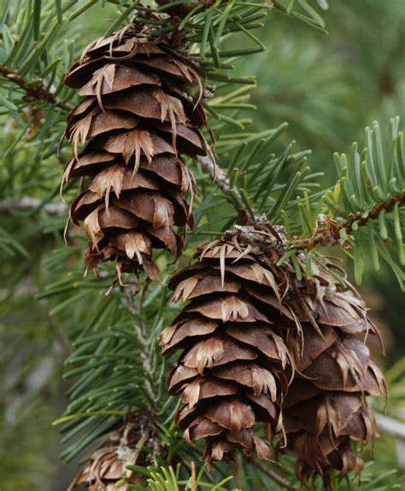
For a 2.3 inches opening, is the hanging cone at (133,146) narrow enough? yes
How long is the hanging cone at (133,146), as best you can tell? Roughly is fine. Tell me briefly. 3 inches or so.
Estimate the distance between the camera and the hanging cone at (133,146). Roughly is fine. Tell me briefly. 11 inches.
